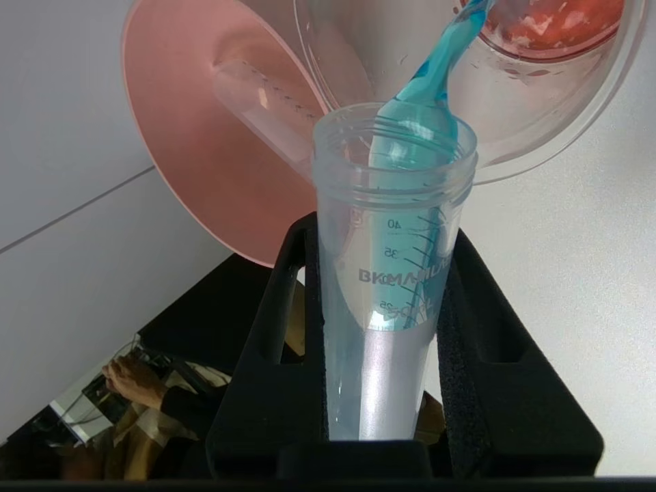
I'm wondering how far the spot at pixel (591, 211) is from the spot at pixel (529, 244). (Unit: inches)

1.5 inches

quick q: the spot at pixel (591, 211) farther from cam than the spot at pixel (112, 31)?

Nope

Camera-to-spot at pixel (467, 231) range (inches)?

10.3 inches

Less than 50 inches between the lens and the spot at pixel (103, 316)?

Yep

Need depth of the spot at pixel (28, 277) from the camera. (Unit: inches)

15.3 inches

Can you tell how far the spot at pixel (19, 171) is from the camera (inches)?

12.1 inches

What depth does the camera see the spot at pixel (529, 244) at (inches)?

9.5 inches

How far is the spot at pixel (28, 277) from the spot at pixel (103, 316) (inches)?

7.3 inches

